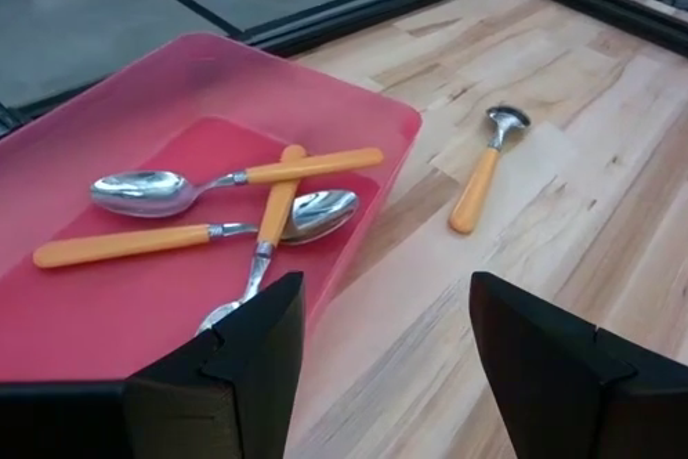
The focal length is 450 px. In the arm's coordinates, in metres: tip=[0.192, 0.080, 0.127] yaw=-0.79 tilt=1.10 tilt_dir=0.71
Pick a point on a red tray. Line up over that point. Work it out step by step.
Red tray: pixel (199, 112)
Going straight down, the gripper lands at: (324, 454)
Offset right in the picture ~ -0.111 m
Offset up in the picture ~ 0.244 m
Picture right, in the arm's axes = (cos(yaw), sin(yaw)) = (cos(-0.79), sin(-0.79)) = (0.704, -0.710)
Picture up, in the arm's axes = (-sin(yaw), cos(yaw)) = (0.710, 0.704)
Move = offset right * picture right + offset up * picture up = -0.111 * (0.704, -0.710) + 0.244 * (0.710, 0.704) = (0.095, 0.251) m
Target = tip + move = (0.192, 0.080) + (0.095, 0.251) = (0.287, 0.331) m
Length of the move = sqrt(0.095**2 + 0.251**2) = 0.268 m
Lined up before moving (within 0.02 m)? 0.268 >= 0.02, so no
